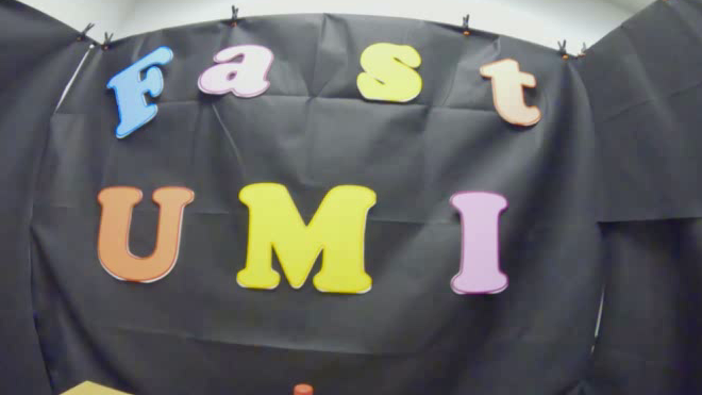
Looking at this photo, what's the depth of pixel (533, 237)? 88.5 centimetres
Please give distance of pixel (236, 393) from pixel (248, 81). 106.2 centimetres
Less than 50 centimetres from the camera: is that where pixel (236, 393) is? nope
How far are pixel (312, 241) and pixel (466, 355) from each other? 56.6 centimetres
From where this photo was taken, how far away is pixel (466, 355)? 82.2 centimetres
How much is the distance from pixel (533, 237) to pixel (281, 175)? 74.0 centimetres
